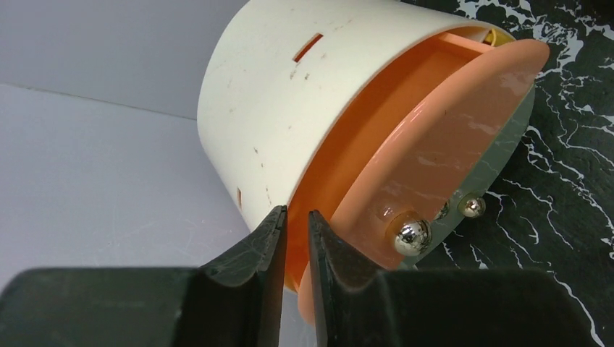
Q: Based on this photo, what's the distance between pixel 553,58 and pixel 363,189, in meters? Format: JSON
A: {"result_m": 0.286}
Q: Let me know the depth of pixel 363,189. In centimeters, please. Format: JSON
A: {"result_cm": 13.5}
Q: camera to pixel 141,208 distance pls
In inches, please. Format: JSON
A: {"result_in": 11.8}
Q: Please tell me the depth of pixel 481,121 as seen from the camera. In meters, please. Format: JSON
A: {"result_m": 0.150}
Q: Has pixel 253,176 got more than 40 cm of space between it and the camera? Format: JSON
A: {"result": false}
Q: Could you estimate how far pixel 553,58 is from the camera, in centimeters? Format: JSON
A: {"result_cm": 29.0}
